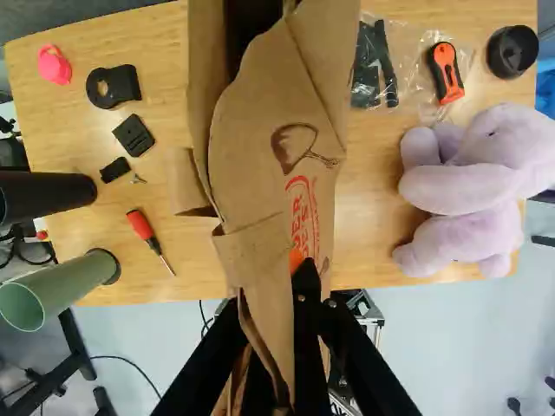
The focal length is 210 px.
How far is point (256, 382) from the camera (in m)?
0.085
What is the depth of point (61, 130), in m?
0.421
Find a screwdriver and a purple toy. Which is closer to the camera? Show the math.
Screwdriver: at (137, 220), depth ≈ 43.1 cm
Purple toy: at (466, 177), depth ≈ 26.5 cm
Comparison: 26.5 < 43.1
Closer: purple toy
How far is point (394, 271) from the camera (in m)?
0.460
